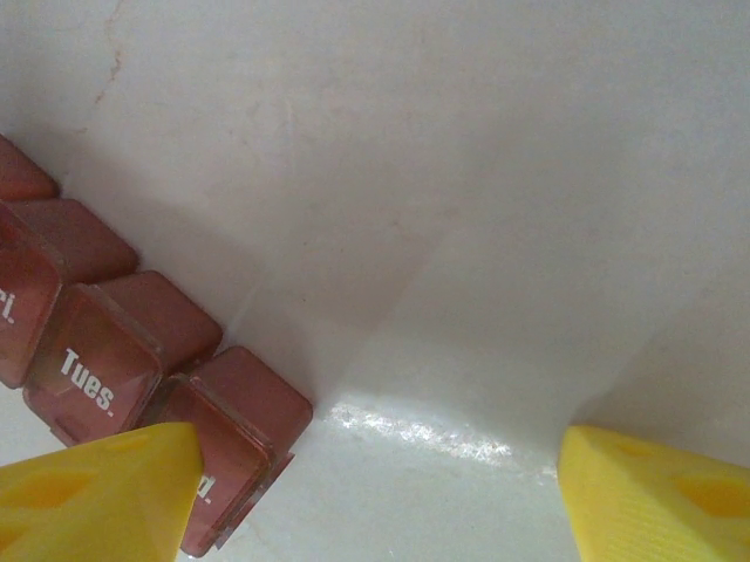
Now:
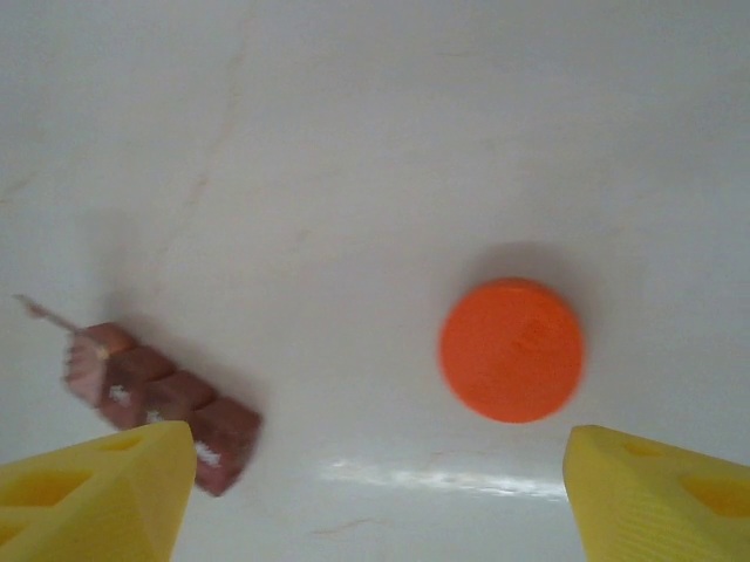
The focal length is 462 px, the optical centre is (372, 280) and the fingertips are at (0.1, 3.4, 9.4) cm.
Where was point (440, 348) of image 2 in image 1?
out of view
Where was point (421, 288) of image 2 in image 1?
out of view
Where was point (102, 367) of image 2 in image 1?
out of view
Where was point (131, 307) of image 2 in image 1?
[49, 112]
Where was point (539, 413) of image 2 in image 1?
out of view
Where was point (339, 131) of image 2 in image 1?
out of view
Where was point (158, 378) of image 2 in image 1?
[102, 280]
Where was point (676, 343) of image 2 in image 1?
out of view
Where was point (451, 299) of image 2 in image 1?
out of view
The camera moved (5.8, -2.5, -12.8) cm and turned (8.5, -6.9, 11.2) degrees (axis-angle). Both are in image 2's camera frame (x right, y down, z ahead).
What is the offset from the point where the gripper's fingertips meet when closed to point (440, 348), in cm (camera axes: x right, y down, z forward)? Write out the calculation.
Same point in image 1: out of view, so can't triangulate
Depth by eye ≈ 16.9 cm
Right of the camera = (x - centre x) × depth / focal length = (440 - 372) × 16.9 / 462 = 2.5 cm
Down from the camera = (y - centre y) × depth / focal length = (348 - 280) × 16.9 / 462 = 2.5 cm
From the fingertips = (right, down, depth) - fingertips = (2.5, 2.5, 16.9) - (0.1, 3.4, 9.4) = (2.4, -0.9, 7.5) cm
Is that point where the fingertips would close? no
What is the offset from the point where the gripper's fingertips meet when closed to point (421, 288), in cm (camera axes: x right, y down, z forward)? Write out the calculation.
Same point in image 1: out of view, so can't triangulate
Depth by eye ≈ 18.6 cm
Right of the camera = (x - centre x) × depth / focal length = (421 - 372) × 18.6 / 462 = 2.0 cm
Down from the camera = (y - centre y) × depth / focal length = (288 - 280) × 18.6 / 462 = 0.3 cm
From the fingertips = (right, down, depth) - fingertips = (2.0, 0.3, 18.6) - (0.1, 3.4, 9.4) = (1.9, -3.1, 9.2) cm
Is that point where the fingertips would close? no
